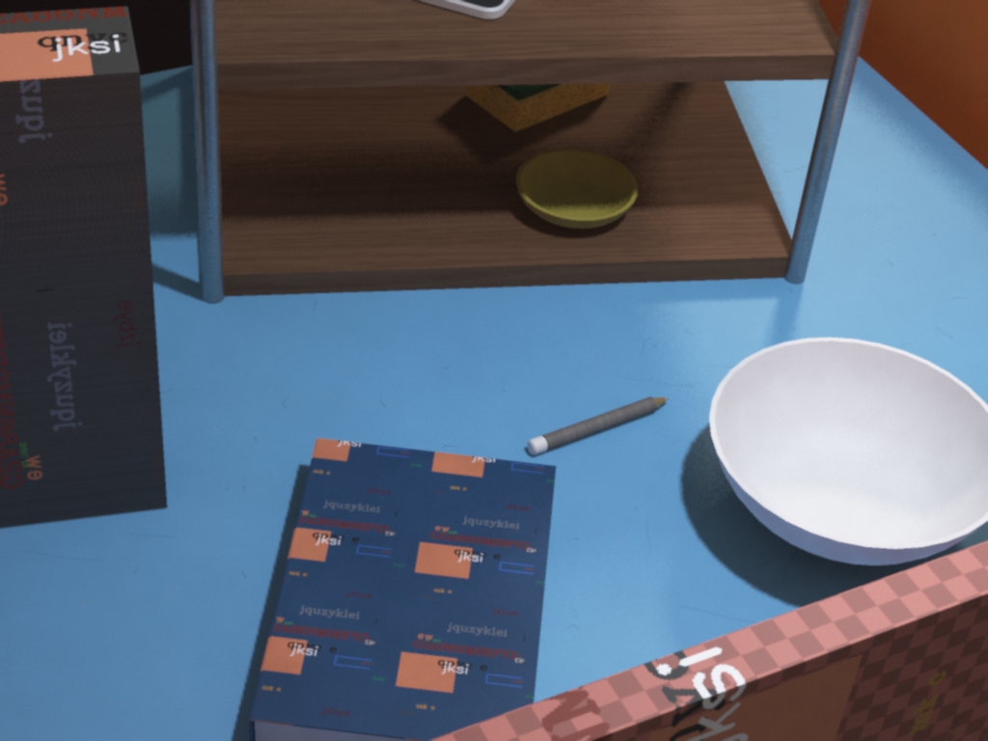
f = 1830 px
**am i right that the bowl at (854, 449) is further from camera than the surface at (735, 124)
Reply YES or NO.**
NO

**For this image, determine the depth of the pen at (594, 425). [cm] No need to be exact. Digits only.**
108

**What distance separates the surface at (115, 355) from the camera in cm? No need to be exact. Digits only.**
93

**Compared with the surface at (838, 16), is the surface at (308, 453) farther from the camera? Reply YES or NO.**
NO

